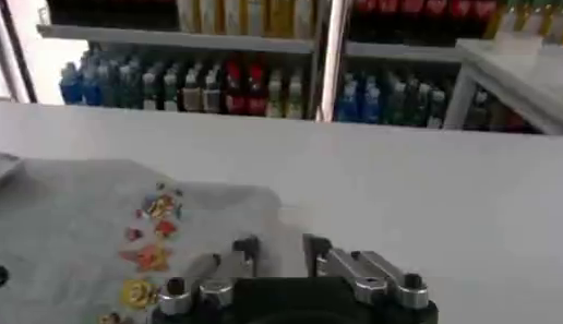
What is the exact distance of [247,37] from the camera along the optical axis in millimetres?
1132

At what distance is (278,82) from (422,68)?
54.7 cm

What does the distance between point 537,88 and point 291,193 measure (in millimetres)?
580

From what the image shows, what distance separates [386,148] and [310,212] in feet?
0.498

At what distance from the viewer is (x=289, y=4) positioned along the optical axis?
110.8 centimetres

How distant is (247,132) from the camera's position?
0.426 meters

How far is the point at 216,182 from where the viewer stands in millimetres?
337

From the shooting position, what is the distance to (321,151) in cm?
40.1

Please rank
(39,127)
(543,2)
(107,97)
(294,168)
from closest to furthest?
(294,168) → (39,127) → (543,2) → (107,97)

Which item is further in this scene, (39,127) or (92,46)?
(92,46)

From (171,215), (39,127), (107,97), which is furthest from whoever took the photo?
(107,97)

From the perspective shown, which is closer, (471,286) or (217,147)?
(471,286)

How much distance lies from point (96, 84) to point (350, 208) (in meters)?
1.209

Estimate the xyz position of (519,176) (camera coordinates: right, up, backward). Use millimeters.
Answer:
(251, -15, -382)

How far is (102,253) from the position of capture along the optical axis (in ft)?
0.811

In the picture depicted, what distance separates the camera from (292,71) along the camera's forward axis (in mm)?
1346

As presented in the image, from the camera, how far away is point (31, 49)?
1.840 m

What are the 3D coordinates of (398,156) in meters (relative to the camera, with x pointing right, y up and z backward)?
(0.129, 0.006, -0.400)

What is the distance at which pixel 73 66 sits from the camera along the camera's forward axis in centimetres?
127.8

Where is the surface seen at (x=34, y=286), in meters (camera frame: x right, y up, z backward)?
(-0.156, -0.078, -0.221)

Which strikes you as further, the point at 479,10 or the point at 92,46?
the point at 92,46

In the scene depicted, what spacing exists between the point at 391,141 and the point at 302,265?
22.9 cm

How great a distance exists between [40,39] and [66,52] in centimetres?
13.3
